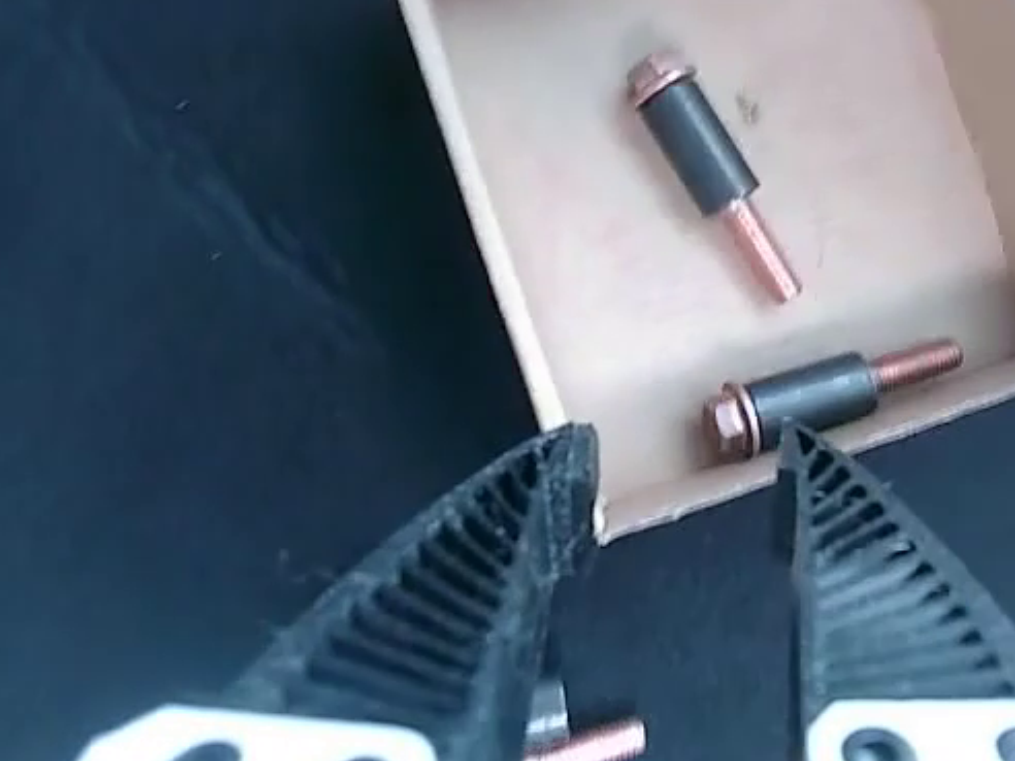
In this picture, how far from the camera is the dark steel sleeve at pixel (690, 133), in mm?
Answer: That's 255 mm.
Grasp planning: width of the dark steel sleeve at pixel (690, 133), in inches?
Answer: roughly 0.7 in
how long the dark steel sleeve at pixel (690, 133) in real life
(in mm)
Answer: 36 mm, roughly.
